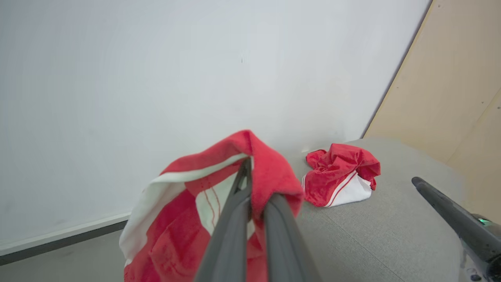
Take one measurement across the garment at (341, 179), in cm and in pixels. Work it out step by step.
True size ≈ 16.0 cm
Edges: (334, 143), (346, 202)
Apparent size = √((346 - 334)² + (202 - 143)²) = 60 px
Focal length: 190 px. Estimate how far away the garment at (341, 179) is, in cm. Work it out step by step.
Depth = focal length · true size / apparent size = 190 · 16.0 / 60 = 50.7 cm
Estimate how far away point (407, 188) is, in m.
0.59
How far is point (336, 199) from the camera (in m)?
0.49
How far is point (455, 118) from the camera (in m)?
1.15
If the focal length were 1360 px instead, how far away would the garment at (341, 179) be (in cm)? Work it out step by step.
Depth = focal length · true size / apparent size = 1360 · 16.0 / 60 = 362.7 cm
